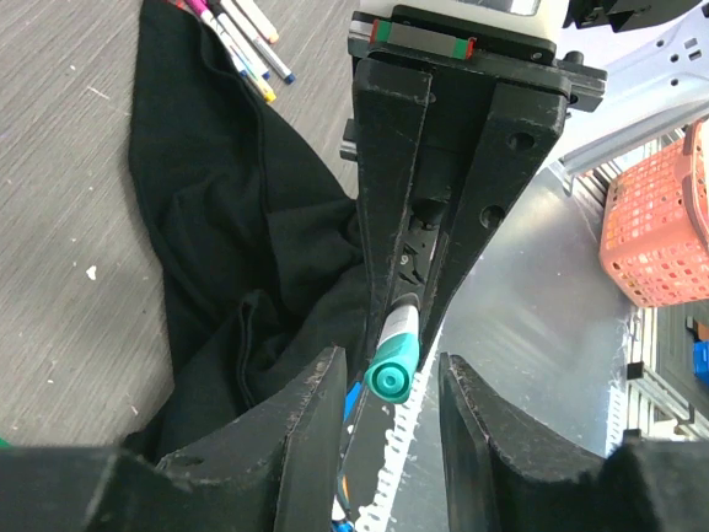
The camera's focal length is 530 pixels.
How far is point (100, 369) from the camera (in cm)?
37.6
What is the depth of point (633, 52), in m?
0.452
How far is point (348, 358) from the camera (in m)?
0.406
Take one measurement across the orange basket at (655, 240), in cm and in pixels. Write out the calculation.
Actual size ≈ 24.3 cm
Edge pixels: (643, 162), (675, 304)
Size in the image = √((675 - 643)² + (304 - 162)²) = 146 px
